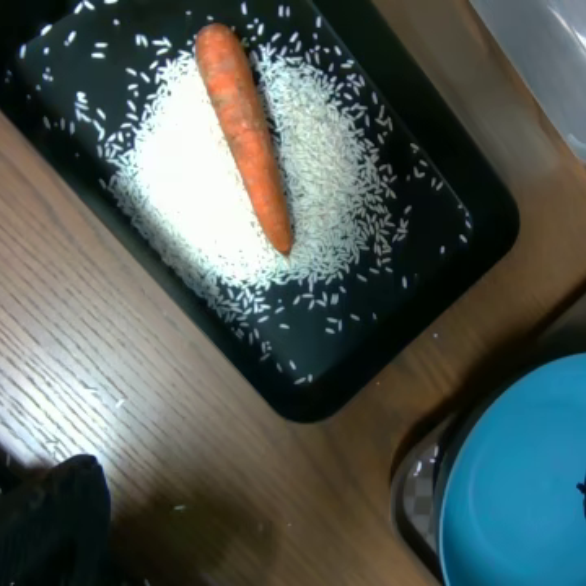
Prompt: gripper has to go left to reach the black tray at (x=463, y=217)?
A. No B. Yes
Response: A

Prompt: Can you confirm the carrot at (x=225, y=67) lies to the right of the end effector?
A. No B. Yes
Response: A

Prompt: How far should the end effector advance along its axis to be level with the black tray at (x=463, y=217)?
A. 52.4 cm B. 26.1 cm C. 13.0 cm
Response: B

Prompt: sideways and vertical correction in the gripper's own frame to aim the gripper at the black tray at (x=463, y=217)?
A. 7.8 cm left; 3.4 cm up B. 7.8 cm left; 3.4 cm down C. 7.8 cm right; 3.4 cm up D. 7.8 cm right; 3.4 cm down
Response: D

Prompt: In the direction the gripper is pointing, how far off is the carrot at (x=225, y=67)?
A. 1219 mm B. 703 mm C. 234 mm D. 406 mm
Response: C

